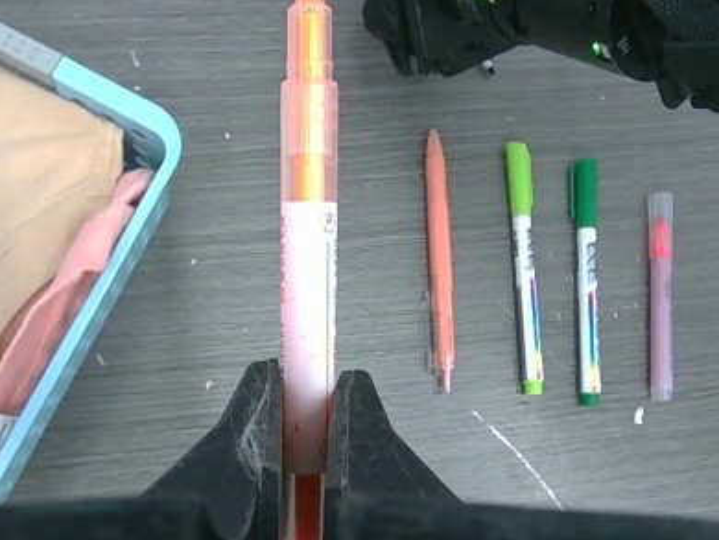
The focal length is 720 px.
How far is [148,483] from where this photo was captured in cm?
35.5

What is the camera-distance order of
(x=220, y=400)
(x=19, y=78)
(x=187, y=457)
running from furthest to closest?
(x=220, y=400) > (x=19, y=78) > (x=187, y=457)

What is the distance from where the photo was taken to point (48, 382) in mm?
276

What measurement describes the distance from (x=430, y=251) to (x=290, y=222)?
0.279 meters

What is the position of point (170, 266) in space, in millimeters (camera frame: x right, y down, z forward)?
(-100, -2, 377)

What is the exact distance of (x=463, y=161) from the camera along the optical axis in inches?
16.50

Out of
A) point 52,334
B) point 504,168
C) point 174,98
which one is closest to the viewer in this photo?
point 52,334

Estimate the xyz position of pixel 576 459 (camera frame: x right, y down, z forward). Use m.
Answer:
(0.118, 0.104, 0.398)

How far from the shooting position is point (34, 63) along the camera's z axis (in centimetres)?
29.9

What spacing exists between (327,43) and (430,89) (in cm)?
30.9

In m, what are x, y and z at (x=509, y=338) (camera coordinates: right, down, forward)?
(0.082, 0.038, 0.404)

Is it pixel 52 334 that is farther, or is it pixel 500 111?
pixel 500 111

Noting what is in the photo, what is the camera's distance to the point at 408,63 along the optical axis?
1.179 ft

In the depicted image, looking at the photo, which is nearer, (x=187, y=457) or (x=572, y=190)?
(x=187, y=457)

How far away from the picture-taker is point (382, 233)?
40.2cm

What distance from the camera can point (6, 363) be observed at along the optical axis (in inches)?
10.84

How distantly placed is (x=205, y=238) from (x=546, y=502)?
0.232 metres

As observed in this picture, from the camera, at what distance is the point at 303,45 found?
0.124 m

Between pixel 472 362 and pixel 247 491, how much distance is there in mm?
326

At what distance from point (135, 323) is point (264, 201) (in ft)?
0.311

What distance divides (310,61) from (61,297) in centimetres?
19.4

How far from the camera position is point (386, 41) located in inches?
15.66
